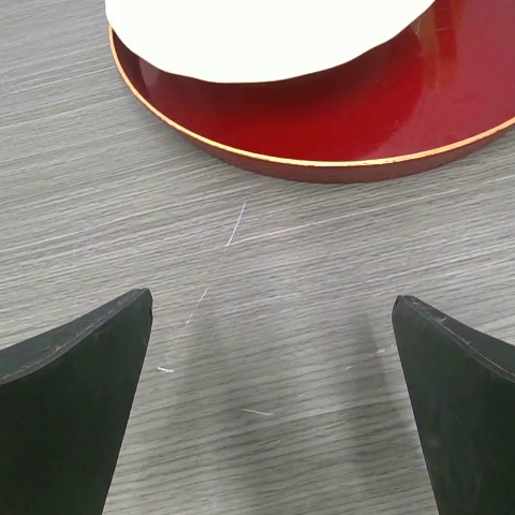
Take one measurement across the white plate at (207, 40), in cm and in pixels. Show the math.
Actual size ~ 14.4 cm
Edges: (122, 41), (385, 41)
Size in pixels = 385 - 122 = 263 px
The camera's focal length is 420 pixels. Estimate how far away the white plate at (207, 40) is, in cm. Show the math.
Depth = focal length * actual size / size in pixels = 420 * 14.4 / 263 = 23.0 cm
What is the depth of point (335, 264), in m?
0.21
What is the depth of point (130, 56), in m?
0.26
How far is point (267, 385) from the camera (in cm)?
18.4
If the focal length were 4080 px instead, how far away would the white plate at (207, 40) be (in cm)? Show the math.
Depth = focal length * actual size / size in pixels = 4080 * 14.4 / 263 = 223.4 cm
